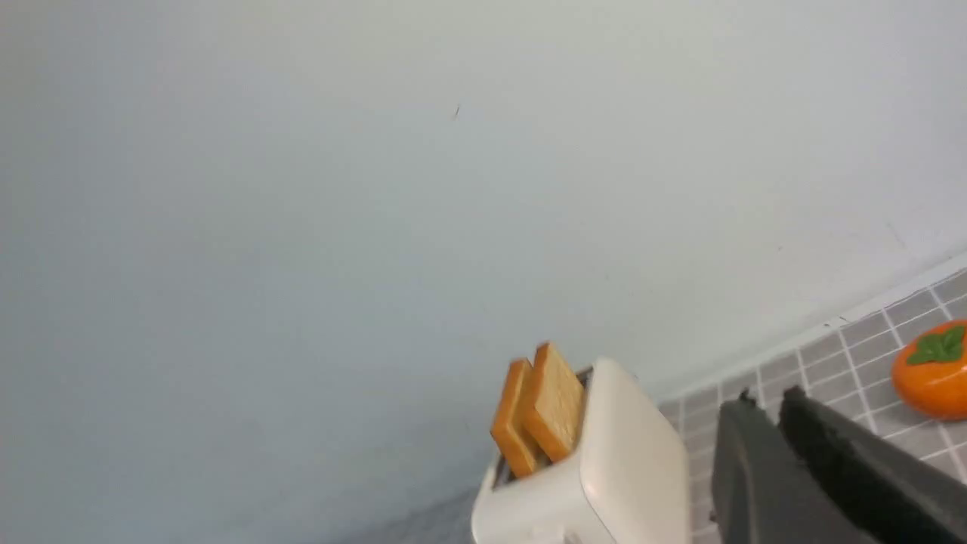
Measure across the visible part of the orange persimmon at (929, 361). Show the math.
True span ≈ 6.7 cm
Edge pixels: (929, 330), (929, 415)
Span in pixels = 415 - 330 = 85 px
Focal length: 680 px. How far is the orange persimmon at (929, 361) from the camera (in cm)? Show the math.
Depth = focal length × true span / span in pixels = 680 × 6.7 / 85 = 53.6 cm
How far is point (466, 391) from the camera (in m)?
0.95
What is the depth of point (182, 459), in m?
1.11
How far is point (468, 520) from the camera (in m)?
0.95
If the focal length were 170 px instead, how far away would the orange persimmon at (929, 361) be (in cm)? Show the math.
Depth = focal length × true span / span in pixels = 170 × 6.7 / 85 = 13.4 cm
